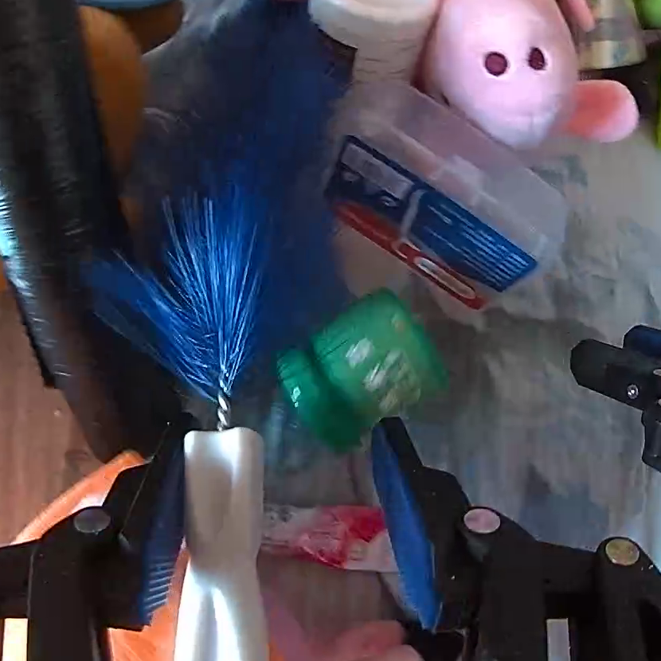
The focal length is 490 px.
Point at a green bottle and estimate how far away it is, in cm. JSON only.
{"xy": [373, 362], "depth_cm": 13.7}
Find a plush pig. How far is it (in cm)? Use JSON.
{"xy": [498, 56], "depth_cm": 15.0}
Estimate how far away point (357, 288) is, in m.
0.190
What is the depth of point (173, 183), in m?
0.190
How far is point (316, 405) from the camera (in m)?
0.139
